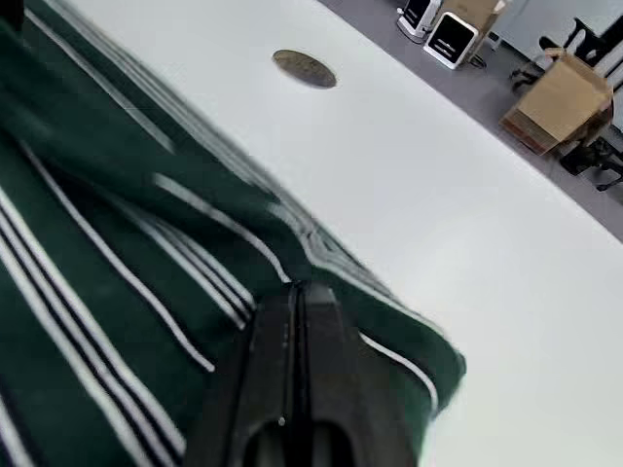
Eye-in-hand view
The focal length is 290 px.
Find the depth of the shirt at 117,291. (in m) Return JSON.
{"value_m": 0.113}
Distance from camera: which is greater, the surface at 146,321 or the surface at 150,115? Return JSON.
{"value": "surface at 150,115"}
The surface at 231,441 vs the surface at 143,214: is the first one nearer the camera? Return JSON.
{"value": true}
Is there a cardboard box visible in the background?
Yes, a cardboard box is visible in the background.
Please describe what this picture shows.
A dark gripper is positioned at a piece of striped fabric lying on a white table, with a cardboard box and other items on the floor in the background.
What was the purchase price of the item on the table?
The photo cannot show that.
